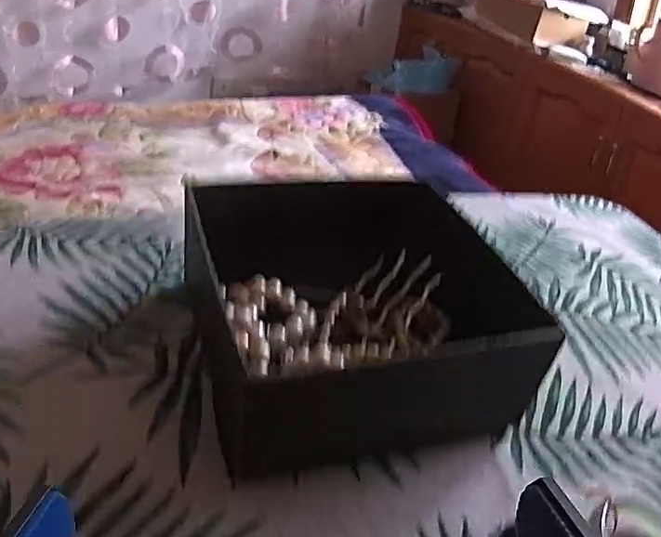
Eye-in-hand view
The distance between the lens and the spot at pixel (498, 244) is 0.38 meters.
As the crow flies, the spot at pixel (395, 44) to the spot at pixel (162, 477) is 2.29 meters.
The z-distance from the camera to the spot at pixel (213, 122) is 1.28 meters.
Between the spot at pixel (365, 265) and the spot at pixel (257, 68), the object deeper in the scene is the spot at pixel (257, 68).
